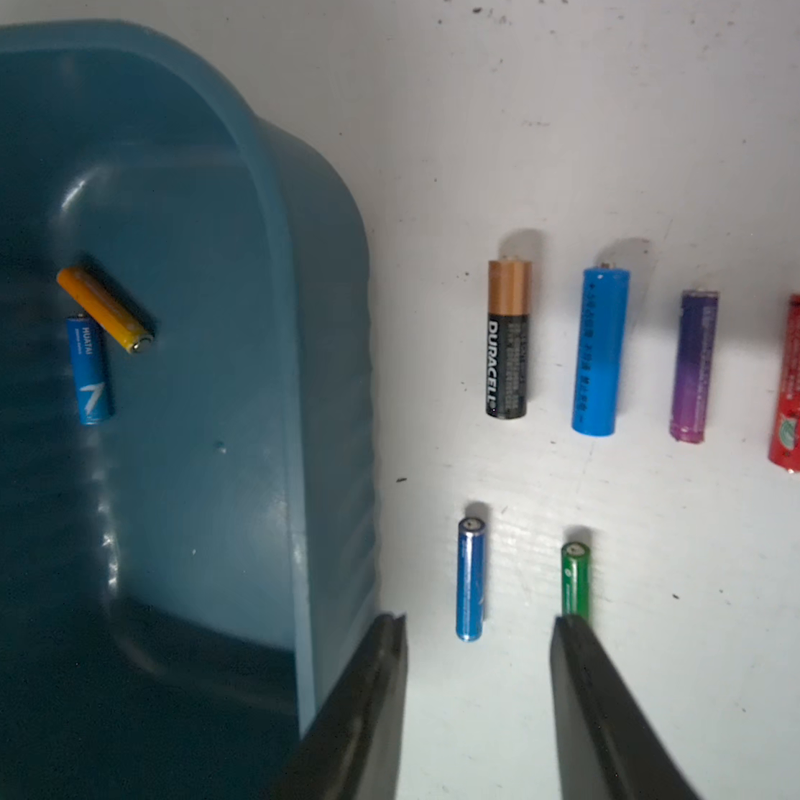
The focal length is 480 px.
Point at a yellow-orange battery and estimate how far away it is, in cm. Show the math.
Pixel: (105, 308)
Endpoints: (64, 268), (142, 345)
Span in pixels = √((142 − 64)² + (345 − 268)²) = 110 px
Actual span ≈ 4.2 cm
Distance = focal length × actual span ÷ span in pixels = 480 × 4.2 ÷ 110 = 18.3 cm
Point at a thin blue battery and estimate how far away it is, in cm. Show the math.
Pixel: (470, 579)
Endpoints: (469, 641), (472, 516)
Span in pixels = √((472 − 469)² + (641 − 516)²) = 125 px
Actual span ≈ 4.5 cm
Distance = focal length × actual span ÷ span in pixels = 480 × 4.5 ÷ 125 = 17.3 cm
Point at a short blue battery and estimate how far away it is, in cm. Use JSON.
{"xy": [89, 371], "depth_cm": 20.1}
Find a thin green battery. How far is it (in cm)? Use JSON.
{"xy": [574, 579], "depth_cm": 16.7}
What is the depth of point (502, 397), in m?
0.156
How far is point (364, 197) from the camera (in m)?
0.167
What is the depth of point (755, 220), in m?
0.141
